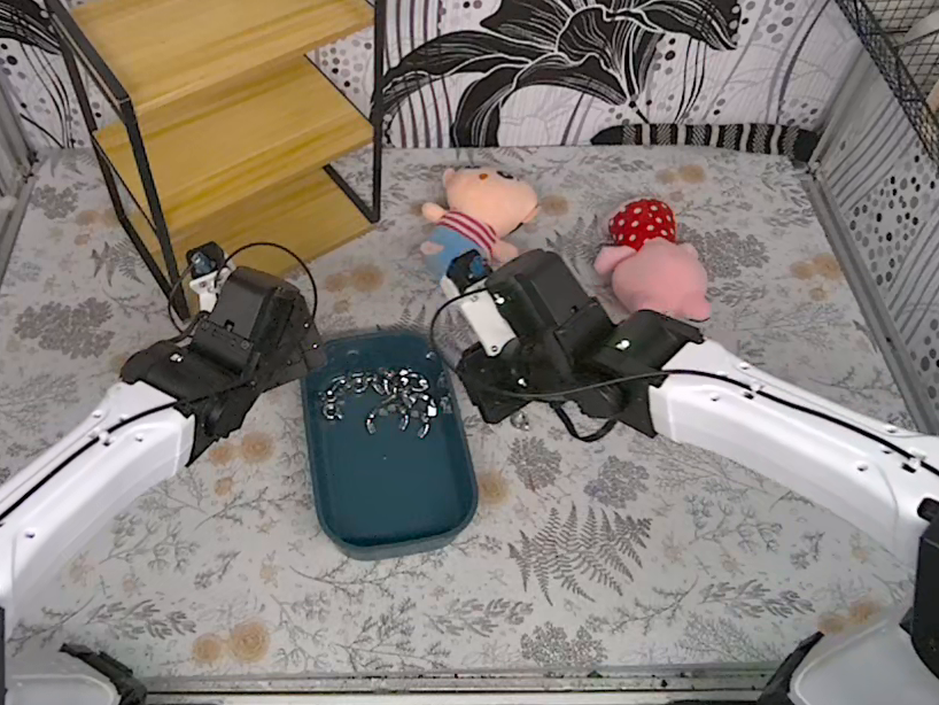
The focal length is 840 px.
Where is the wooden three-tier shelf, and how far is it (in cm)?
(234, 98), 107.1 cm
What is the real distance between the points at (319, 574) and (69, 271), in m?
0.52
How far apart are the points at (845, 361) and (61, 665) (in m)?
0.90
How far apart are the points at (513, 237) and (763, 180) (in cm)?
39.6
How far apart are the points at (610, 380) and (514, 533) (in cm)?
35.8
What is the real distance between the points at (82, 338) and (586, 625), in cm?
66.0
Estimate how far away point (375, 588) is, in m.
0.85
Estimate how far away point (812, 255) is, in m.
1.12
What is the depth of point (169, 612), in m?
0.84
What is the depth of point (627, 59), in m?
1.16
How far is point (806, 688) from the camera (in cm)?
63.6
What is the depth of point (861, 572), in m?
0.85
